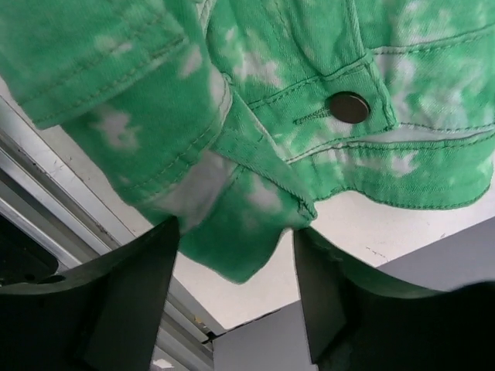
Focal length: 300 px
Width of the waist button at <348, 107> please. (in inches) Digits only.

0.7

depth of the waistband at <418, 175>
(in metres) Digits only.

0.150

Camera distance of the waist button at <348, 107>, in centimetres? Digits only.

13.2

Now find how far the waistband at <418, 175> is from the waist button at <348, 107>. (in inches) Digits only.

2.1

